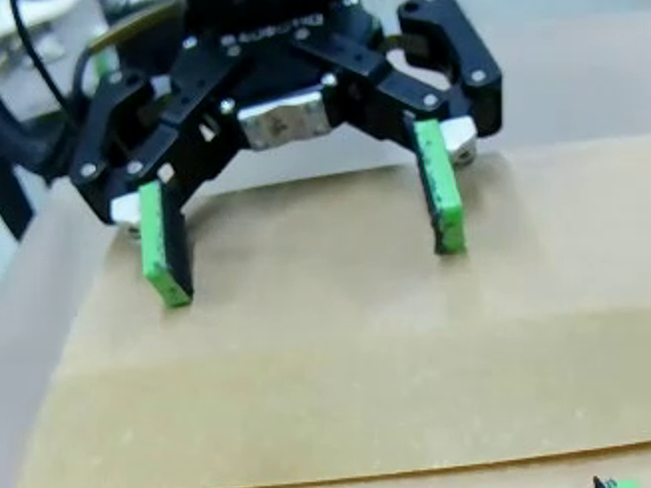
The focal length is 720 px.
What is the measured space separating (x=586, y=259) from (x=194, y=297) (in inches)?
4.97

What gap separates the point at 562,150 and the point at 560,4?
283.5cm

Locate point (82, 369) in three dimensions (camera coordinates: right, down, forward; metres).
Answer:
(-0.078, 0.038, 0.220)

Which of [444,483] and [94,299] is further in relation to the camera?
[94,299]

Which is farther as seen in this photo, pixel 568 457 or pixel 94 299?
pixel 94 299

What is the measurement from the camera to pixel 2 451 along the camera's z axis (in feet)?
1.14

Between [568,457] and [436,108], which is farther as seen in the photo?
[436,108]

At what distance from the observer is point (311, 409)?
187 mm

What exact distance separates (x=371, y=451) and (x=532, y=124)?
1.245 ft

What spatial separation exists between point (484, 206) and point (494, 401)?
0.09 metres

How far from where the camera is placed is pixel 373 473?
0.548 ft

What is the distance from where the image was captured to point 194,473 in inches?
7.01

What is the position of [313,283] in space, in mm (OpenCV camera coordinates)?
(-4, 12, 228)

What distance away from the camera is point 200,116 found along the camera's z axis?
256mm

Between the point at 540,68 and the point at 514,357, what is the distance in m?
0.44

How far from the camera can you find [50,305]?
443 millimetres

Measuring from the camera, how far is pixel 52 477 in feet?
0.61

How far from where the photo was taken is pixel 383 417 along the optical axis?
180 mm

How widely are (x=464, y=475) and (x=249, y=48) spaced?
0.18m

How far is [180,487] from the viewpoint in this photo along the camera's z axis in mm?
175

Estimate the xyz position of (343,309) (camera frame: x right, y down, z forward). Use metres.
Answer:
(0.005, 0.020, 0.215)
